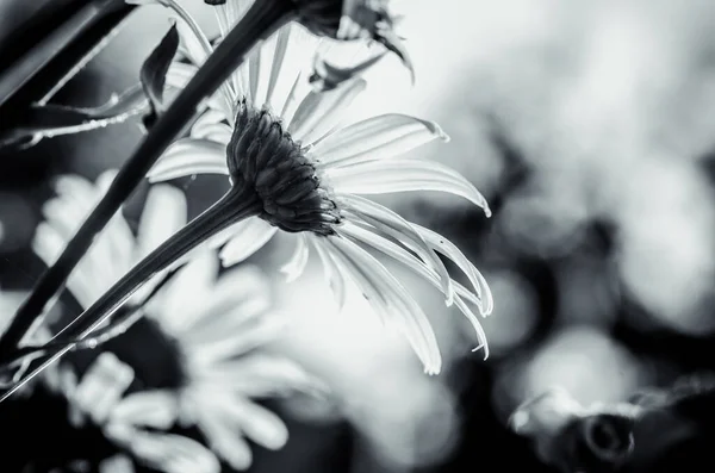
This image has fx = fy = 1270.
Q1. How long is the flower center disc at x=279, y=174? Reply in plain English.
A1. The object referred to as the flower center disc at x=279, y=174 is roughly 0.014 m long.

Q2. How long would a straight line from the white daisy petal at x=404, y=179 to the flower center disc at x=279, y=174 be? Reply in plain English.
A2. The real-world distance between the white daisy petal at x=404, y=179 and the flower center disc at x=279, y=174 is approximately 0.016 m.

